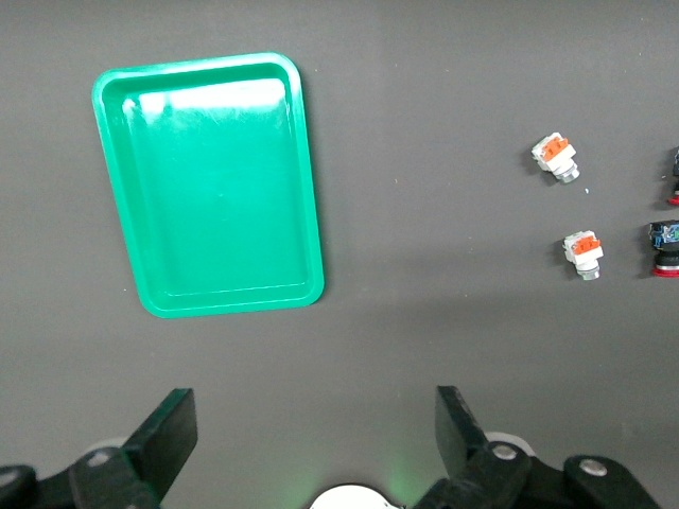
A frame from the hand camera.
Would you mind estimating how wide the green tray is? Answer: Approximately 10.3 inches.
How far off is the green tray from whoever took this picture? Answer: Approximately 21.6 inches.
